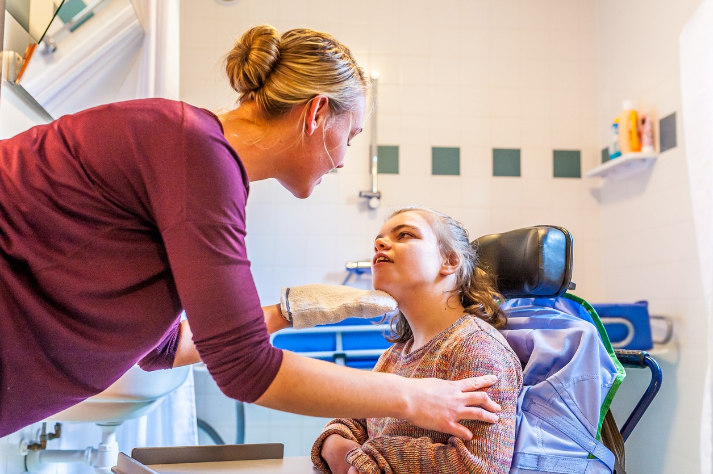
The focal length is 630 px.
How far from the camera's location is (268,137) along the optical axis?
109 cm

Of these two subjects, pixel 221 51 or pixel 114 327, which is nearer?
pixel 114 327

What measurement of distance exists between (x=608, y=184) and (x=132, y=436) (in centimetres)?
265

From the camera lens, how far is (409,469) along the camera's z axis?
1187 mm

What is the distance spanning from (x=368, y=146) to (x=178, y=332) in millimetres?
2249

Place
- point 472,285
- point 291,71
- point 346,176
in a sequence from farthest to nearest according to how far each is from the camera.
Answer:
point 346,176, point 472,285, point 291,71

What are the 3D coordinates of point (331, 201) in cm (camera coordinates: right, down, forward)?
(-13, -19, 336)

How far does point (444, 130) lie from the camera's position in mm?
3447

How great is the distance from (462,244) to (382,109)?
6.18ft

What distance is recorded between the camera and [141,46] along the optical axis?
91.7 inches

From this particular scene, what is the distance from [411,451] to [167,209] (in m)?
0.67

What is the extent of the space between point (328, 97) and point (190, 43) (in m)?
2.59

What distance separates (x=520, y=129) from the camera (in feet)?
11.5

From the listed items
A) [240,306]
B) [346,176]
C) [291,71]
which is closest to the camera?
[240,306]

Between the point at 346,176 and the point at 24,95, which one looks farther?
the point at 346,176

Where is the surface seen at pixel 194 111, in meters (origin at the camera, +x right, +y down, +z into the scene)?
(-0.23, -0.18, 0.91)

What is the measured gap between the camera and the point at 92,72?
220 cm

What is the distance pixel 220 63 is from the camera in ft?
4.15

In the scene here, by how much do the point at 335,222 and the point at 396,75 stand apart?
886 mm

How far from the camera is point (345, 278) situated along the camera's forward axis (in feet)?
10.8

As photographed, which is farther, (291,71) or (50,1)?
(50,1)

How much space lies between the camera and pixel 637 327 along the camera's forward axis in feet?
8.97

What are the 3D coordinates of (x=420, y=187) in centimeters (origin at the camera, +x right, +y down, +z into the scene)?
(34, -27, 340)
